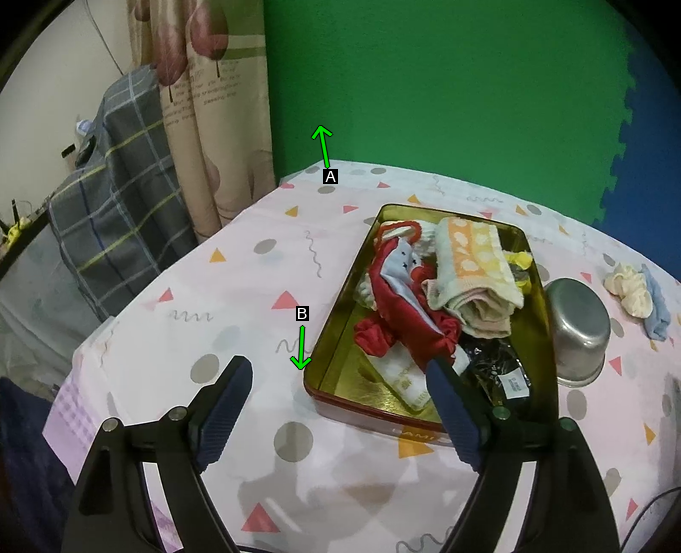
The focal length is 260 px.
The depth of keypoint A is 52.2 centimetres.
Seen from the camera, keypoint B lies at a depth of 21.1 centimetres.
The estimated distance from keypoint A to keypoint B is 53.8 centimetres.
